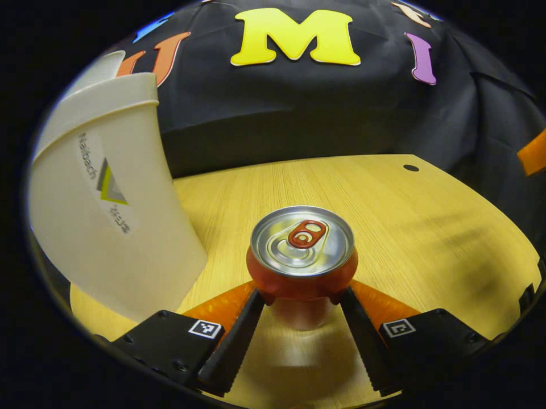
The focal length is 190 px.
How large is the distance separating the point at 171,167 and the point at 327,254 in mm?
562

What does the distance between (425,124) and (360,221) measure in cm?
51.4

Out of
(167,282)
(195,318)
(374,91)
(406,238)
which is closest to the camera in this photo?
(195,318)

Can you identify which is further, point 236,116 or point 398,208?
point 236,116

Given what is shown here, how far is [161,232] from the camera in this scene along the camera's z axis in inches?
6.59

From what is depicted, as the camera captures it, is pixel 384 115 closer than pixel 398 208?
No

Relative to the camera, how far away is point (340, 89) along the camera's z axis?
359 mm

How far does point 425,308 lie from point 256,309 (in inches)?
7.60

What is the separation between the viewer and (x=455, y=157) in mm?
414

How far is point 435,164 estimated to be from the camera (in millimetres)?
470

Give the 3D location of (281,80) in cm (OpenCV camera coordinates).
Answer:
(0.3, -34.3, 34.7)

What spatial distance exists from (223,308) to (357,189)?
1.167ft

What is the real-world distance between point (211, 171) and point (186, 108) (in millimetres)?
229

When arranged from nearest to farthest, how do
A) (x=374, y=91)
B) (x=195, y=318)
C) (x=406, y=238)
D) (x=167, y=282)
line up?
(x=195, y=318) < (x=167, y=282) < (x=406, y=238) < (x=374, y=91)

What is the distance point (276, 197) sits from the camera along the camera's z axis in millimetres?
370

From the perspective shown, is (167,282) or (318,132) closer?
(167,282)

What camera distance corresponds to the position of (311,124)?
1.426 feet

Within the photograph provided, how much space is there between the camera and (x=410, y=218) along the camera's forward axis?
256 millimetres

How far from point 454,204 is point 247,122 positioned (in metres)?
0.562

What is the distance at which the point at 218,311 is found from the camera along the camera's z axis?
9.1 cm

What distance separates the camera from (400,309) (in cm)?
7.1

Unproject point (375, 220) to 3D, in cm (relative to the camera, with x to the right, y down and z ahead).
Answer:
(16.9, 3.1, 26.8)

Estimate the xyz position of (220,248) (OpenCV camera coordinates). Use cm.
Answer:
(-8.4, 7.6, 26.8)
